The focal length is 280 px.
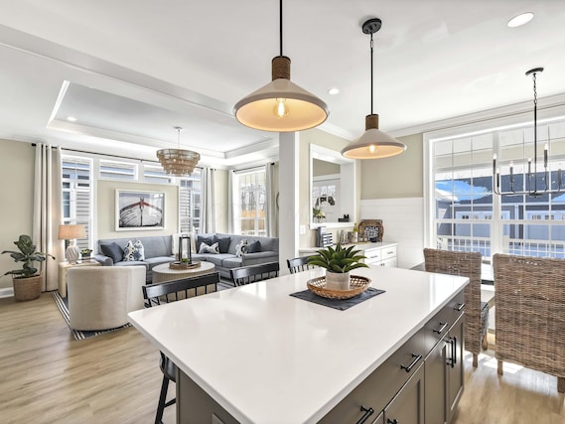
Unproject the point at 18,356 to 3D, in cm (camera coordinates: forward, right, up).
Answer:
(255, -250, -137)

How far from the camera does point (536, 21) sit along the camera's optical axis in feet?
6.80

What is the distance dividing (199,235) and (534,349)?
5.91 m

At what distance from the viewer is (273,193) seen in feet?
21.4

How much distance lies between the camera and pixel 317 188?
18.3 ft

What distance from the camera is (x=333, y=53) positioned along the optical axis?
2.40 meters

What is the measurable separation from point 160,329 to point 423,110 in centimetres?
392

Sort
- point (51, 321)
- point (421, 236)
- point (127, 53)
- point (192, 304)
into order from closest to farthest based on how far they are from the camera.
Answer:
1. point (192, 304)
2. point (127, 53)
3. point (51, 321)
4. point (421, 236)

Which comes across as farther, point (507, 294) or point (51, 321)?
point (51, 321)

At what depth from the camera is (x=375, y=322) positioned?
1.20 m

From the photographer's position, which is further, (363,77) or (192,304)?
(363,77)

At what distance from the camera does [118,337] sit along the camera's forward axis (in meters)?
3.01

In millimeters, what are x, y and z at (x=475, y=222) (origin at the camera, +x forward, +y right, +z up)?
(4012, 2646, -148)

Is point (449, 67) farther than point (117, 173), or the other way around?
point (117, 173)

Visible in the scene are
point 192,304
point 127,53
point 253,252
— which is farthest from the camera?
point 253,252

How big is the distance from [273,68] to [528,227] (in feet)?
13.0

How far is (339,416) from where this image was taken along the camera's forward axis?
78cm

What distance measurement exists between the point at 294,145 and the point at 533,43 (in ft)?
7.47

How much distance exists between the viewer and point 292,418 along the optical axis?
2.02 feet

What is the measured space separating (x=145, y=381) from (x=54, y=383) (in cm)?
71

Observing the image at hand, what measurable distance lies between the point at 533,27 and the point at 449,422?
275cm

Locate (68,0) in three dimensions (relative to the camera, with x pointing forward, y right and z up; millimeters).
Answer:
(1732, -1367, 1347)

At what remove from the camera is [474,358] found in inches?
103
